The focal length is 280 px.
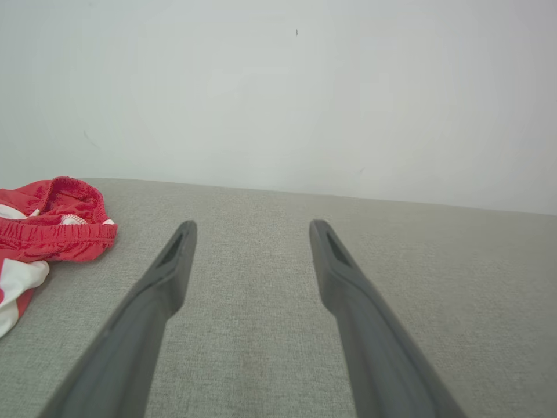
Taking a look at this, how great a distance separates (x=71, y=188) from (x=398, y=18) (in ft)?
1.973

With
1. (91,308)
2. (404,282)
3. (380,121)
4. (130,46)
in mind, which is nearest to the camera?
(91,308)

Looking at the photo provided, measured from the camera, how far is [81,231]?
23.9 centimetres

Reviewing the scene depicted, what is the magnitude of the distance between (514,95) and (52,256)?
2.698 feet

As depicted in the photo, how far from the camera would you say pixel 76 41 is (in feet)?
1.552

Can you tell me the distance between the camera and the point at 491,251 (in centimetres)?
37.0

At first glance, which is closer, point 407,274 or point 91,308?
point 91,308

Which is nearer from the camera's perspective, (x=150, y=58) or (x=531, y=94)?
(x=150, y=58)

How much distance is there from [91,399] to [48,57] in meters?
0.665

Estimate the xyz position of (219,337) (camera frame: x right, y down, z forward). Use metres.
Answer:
(-0.044, 0.098, 0.204)

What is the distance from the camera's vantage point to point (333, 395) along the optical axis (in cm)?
18.4

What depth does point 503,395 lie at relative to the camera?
0.668 feet

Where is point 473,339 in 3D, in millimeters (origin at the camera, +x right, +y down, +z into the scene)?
(163, 109, 240)

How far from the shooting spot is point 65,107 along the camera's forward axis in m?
0.516

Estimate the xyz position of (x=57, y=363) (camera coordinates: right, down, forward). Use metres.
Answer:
(-0.152, 0.107, 0.169)

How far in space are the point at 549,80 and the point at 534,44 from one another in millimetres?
85

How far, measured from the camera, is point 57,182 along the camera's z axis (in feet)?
1.091

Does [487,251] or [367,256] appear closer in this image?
[367,256]

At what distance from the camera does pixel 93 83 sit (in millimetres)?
506

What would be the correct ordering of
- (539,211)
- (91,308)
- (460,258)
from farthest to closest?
(539,211), (460,258), (91,308)

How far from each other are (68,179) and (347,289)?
391 mm

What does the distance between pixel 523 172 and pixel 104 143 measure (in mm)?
934

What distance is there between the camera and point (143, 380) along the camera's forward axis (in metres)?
0.062
